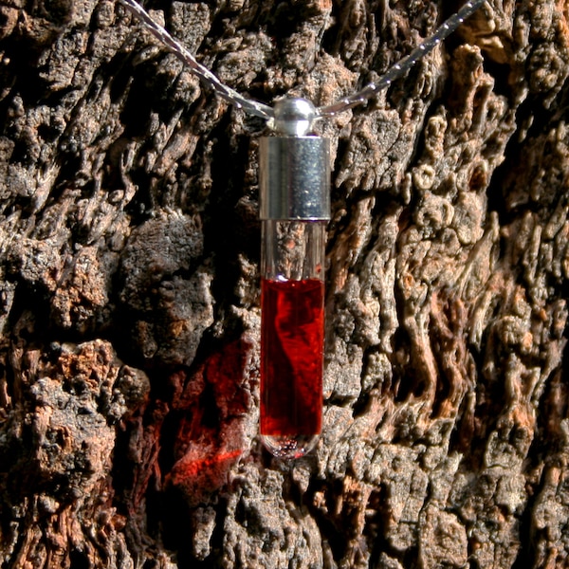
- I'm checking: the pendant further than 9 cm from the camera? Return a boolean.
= True
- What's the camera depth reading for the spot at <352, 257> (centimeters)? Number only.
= 15
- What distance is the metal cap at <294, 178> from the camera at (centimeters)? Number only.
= 14
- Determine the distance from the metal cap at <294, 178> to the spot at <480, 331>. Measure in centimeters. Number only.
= 4
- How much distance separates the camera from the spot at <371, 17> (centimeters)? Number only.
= 15
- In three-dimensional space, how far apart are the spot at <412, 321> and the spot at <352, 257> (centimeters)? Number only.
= 1
